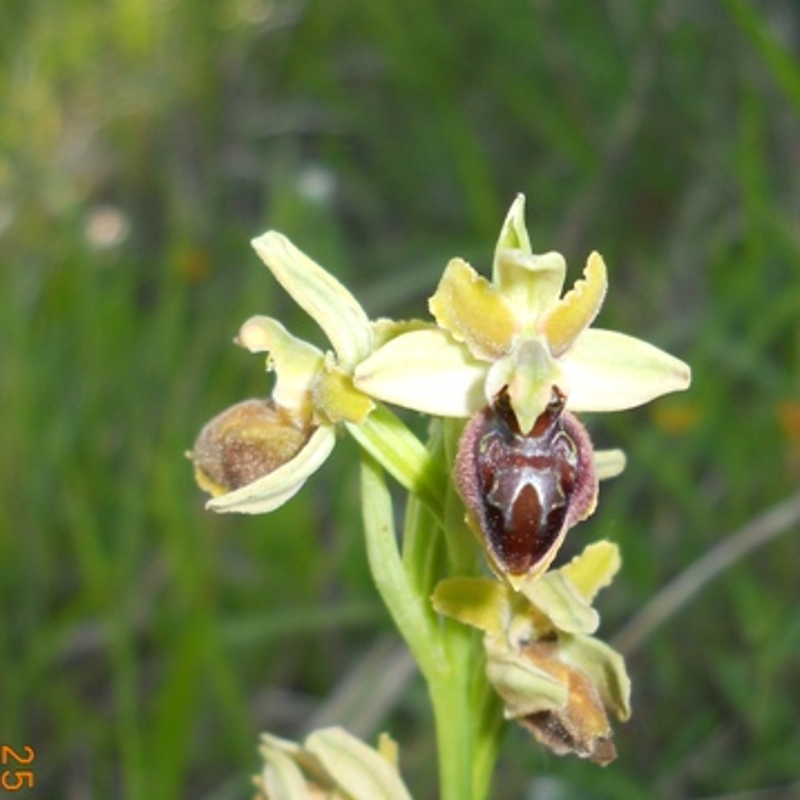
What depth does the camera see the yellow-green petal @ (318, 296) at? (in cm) About 15.1 centimeters.
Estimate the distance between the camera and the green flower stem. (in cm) About 15.0 centimeters.
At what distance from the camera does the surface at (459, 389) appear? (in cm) About 14.8 centimeters.
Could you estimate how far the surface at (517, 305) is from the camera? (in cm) About 15.0 centimeters.
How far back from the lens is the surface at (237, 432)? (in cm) About 15.4 centimeters.
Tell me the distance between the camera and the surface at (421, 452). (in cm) About 15.1 centimeters.
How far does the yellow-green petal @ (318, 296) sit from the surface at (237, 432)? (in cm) About 1.1 centimeters.
